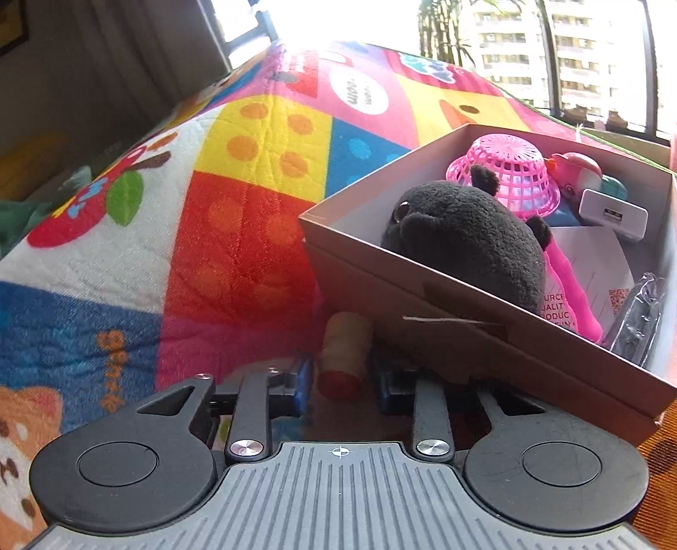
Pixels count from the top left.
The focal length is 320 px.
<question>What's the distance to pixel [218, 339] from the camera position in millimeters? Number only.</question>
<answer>188</answer>
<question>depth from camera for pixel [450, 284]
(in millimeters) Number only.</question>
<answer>109</answer>
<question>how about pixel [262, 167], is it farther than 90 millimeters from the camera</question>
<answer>yes</answer>
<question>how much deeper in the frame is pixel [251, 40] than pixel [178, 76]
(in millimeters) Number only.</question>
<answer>1661</answer>
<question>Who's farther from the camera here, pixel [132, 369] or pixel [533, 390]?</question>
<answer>pixel [132, 369]</answer>
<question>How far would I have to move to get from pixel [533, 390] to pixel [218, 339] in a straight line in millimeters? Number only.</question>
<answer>174</answer>
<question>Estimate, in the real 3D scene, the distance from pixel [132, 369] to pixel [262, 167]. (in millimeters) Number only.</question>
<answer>165</answer>
